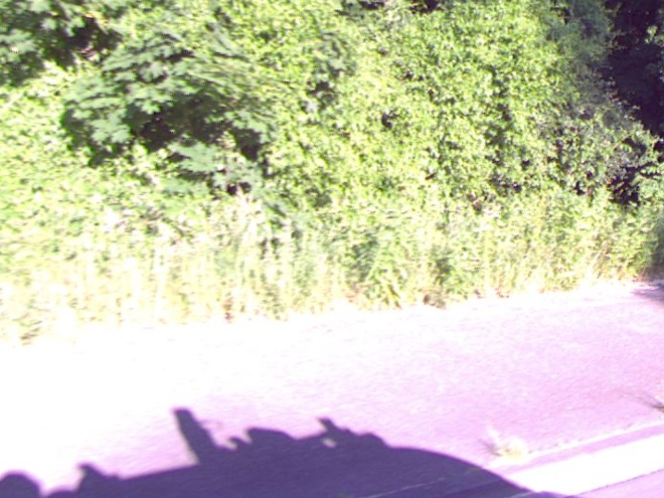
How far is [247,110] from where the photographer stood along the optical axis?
8.78 metres

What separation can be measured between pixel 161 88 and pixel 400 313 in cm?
304

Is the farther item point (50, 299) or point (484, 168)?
point (484, 168)

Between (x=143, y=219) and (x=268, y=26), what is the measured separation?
2128 mm

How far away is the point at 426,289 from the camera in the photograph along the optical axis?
8817 millimetres

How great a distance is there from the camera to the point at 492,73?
1160 cm

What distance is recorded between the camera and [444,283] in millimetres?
8748

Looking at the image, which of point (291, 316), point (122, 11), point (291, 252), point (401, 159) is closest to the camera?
point (291, 316)

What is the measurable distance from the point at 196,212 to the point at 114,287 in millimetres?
997

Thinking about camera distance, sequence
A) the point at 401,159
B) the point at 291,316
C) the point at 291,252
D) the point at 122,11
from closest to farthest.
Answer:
the point at 291,316
the point at 291,252
the point at 122,11
the point at 401,159

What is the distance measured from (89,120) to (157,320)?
287 cm

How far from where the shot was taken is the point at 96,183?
10.2 m

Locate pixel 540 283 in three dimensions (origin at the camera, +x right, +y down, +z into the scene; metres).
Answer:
(2.05, 0.32, 9.69)

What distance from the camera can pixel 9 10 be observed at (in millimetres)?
9427

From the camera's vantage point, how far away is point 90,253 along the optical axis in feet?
26.2

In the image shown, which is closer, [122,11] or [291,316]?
[291,316]

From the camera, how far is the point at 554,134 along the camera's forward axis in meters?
12.8

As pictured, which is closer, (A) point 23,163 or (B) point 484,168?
(A) point 23,163

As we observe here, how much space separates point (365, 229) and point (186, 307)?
248 cm

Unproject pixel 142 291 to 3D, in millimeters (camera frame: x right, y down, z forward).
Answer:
(-1404, 291, 7695)

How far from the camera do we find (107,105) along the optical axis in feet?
32.2

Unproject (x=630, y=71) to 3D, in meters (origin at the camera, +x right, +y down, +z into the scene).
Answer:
(5.10, -2.89, 16.51)

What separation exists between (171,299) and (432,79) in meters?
5.44
